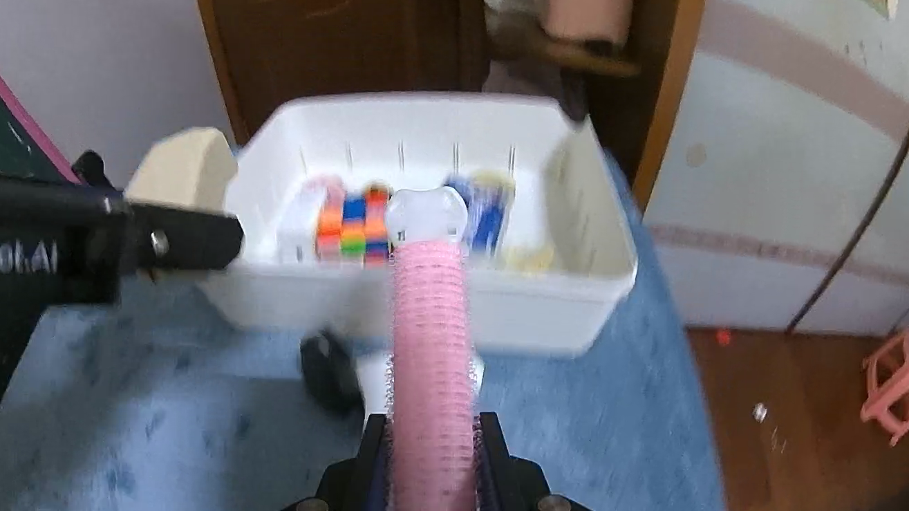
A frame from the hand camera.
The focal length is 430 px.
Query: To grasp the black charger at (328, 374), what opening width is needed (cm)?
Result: The black charger at (328, 374): about 3.4 cm.
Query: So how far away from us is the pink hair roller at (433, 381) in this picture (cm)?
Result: Maybe 11.2 cm.
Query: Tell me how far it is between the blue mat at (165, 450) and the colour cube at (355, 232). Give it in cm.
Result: I get 21.4 cm.
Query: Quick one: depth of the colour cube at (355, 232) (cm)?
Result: The depth is 30.3 cm.
